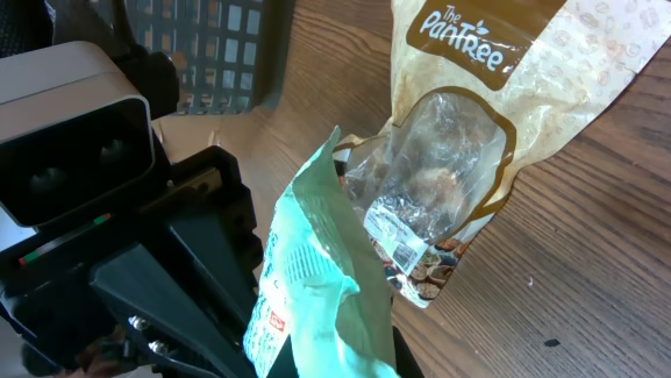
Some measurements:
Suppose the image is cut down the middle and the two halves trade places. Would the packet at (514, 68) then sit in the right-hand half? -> No.
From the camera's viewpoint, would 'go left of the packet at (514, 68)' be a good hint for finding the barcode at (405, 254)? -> Yes.
